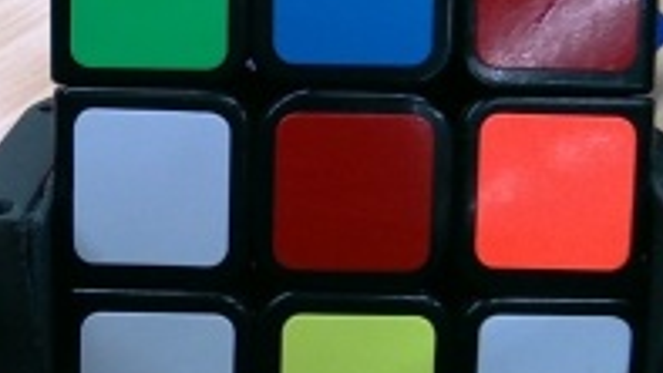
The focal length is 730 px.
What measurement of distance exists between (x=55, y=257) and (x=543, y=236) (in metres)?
0.05

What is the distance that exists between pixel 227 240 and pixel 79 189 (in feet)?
0.06

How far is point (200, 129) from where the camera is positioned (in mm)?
75

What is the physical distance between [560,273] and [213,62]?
0.140 ft

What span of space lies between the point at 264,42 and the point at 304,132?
0.034 ft

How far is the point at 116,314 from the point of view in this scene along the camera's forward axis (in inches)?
3.10

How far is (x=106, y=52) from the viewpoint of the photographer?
74 mm

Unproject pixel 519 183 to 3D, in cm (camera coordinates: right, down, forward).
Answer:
(1.9, -0.1, 7.9)

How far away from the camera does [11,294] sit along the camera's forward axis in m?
0.07

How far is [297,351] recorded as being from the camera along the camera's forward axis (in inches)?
3.17

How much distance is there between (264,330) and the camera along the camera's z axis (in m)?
0.08

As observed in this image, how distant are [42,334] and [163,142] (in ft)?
0.08

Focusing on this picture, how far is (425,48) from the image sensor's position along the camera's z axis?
0.08 meters

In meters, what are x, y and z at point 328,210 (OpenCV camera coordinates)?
(-0.001, 0.002, 0.078)

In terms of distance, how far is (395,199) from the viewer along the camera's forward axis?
7.8cm

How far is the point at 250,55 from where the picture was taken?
7.5cm

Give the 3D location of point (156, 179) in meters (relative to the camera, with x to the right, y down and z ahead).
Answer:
(-0.019, -0.001, 0.076)

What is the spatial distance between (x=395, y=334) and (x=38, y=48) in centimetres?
35.5
